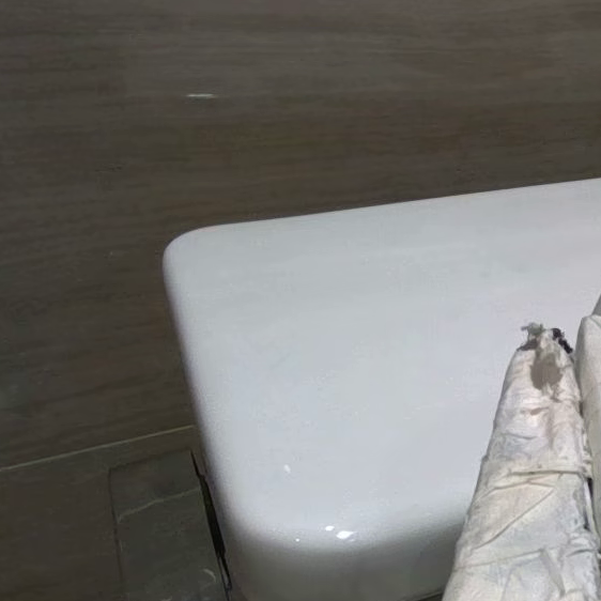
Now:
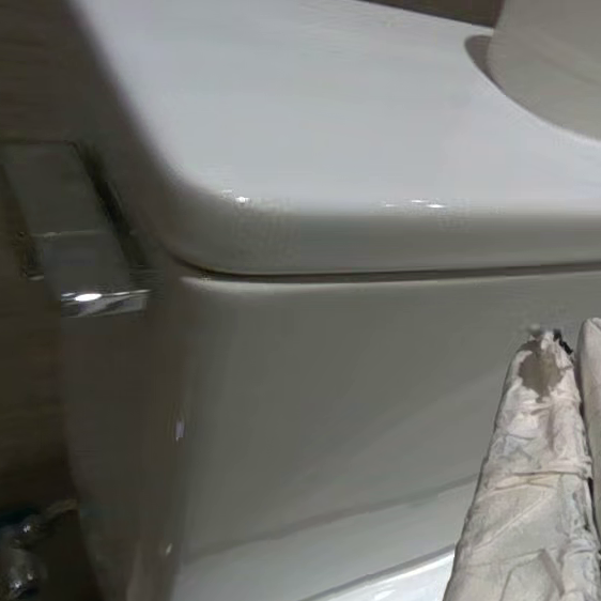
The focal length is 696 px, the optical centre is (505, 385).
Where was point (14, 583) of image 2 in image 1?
out of view
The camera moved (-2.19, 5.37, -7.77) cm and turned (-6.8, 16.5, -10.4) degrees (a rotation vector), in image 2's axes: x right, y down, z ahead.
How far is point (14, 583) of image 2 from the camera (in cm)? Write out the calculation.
In image 1: out of view, so can't triangulate
Estimated depth ≈ 60.1 cm
